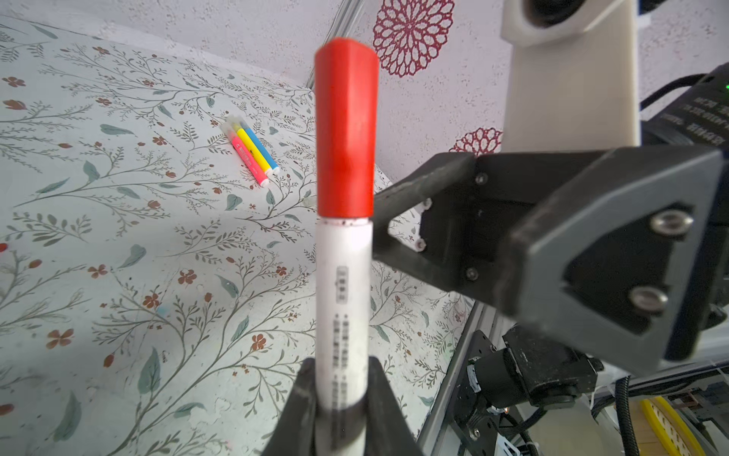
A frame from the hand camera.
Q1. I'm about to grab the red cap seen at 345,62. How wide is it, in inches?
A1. ~0.6 in

